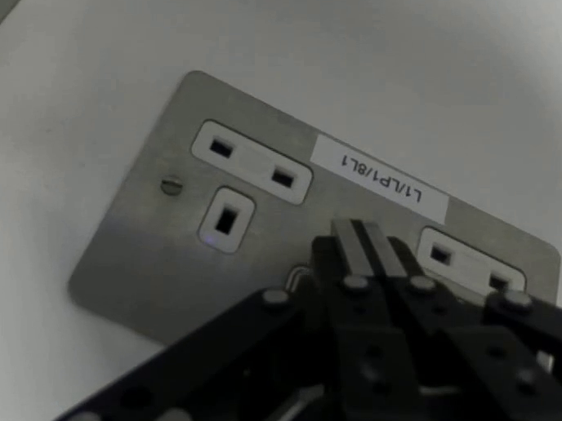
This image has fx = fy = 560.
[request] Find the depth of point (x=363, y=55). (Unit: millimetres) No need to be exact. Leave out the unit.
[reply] 213
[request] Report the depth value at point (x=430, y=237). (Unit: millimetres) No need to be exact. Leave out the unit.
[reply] 192
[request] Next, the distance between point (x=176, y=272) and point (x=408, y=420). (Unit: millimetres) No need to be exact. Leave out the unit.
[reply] 95
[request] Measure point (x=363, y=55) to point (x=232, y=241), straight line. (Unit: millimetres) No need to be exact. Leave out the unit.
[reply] 93
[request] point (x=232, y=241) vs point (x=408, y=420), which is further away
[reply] point (x=232, y=241)
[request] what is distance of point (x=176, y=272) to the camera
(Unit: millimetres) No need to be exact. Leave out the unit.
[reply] 161
